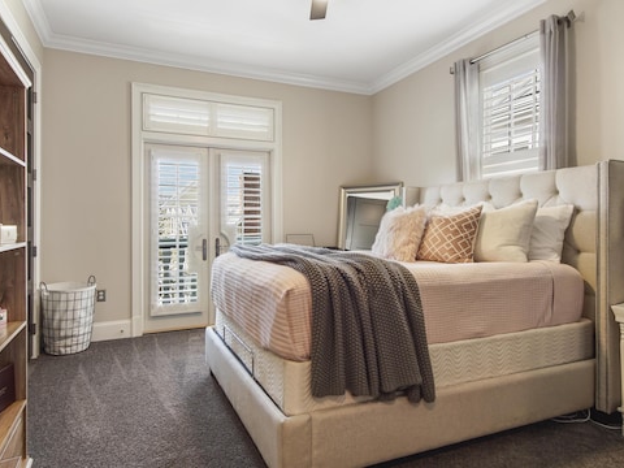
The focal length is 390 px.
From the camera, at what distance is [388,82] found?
4.43 metres

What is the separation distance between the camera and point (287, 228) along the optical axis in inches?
168

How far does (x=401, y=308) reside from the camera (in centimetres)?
166

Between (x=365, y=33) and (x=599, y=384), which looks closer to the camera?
(x=599, y=384)

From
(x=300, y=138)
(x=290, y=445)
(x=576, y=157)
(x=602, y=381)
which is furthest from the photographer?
(x=300, y=138)

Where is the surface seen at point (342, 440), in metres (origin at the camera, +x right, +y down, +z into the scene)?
(0.12, 0.82, 1.55)

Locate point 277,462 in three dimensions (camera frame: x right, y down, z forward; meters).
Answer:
(-0.13, 0.87, 1.47)

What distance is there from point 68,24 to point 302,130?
235cm

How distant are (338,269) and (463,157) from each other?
2229 millimetres

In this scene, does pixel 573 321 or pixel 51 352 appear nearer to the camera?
pixel 573 321

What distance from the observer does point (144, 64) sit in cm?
359

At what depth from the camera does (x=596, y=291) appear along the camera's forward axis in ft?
7.39

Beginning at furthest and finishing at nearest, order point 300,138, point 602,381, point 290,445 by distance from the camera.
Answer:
point 300,138 > point 602,381 > point 290,445

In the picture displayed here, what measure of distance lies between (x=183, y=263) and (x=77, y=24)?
2.25 m

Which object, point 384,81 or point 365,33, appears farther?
point 384,81

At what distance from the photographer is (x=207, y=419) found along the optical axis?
2064mm

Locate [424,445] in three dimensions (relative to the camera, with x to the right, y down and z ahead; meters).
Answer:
(0.49, 0.92, 1.74)

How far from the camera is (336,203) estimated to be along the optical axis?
14.9 ft

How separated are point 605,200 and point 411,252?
3.40ft

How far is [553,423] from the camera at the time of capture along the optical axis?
2.17 m

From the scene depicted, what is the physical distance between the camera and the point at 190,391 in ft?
7.88

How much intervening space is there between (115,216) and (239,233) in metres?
1.22

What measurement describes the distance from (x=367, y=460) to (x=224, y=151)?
3192mm
